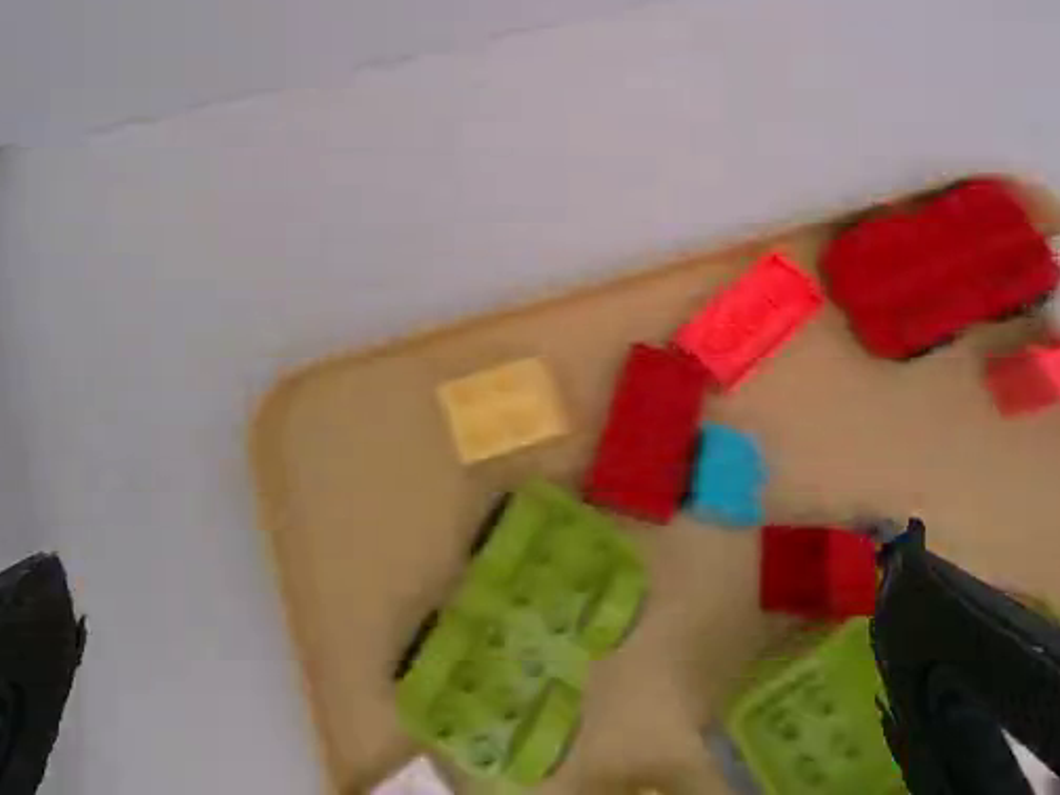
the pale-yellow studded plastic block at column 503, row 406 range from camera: 31.0 cm
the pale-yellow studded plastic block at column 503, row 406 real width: 4.3 cm
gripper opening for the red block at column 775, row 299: 3.1 cm
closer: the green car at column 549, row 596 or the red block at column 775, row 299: the green car
